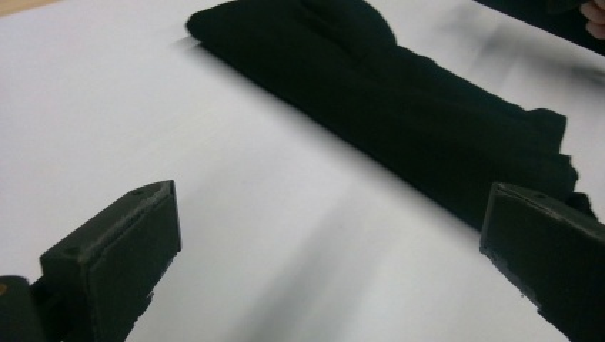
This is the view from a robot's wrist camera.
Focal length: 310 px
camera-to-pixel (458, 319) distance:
17.4 cm.
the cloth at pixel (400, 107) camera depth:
24.8 cm.
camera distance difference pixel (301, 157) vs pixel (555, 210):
15.5 cm.
